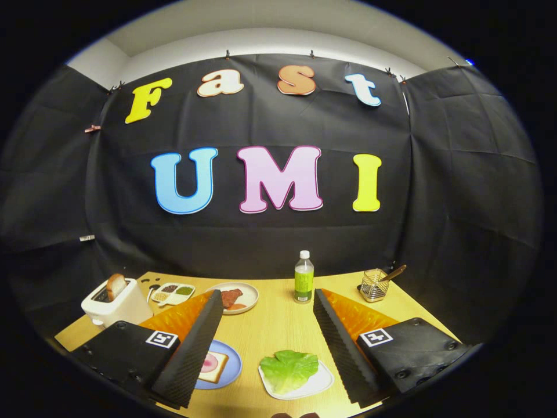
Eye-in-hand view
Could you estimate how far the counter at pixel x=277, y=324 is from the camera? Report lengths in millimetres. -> 450 mm.
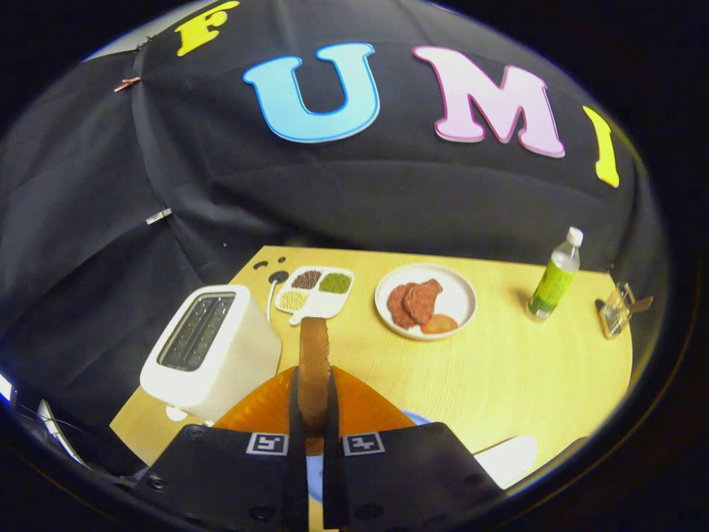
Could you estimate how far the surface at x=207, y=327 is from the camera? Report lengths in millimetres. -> 253 mm.
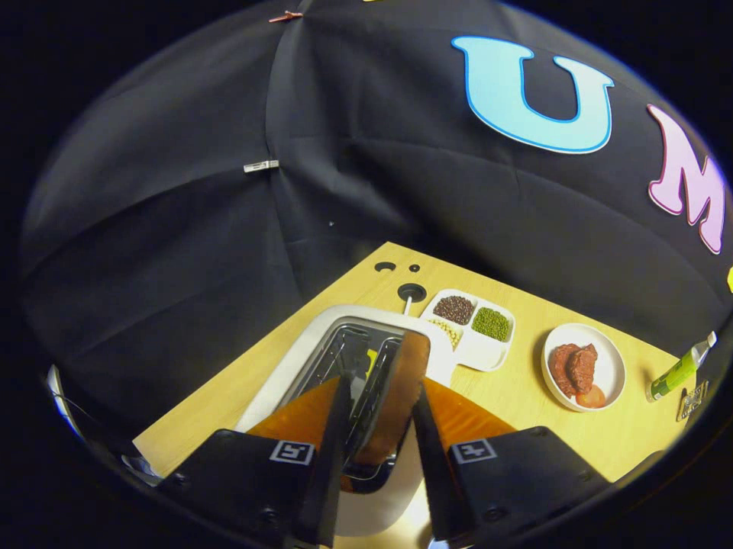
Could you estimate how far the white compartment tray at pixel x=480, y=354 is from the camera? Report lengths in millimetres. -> 320 mm.
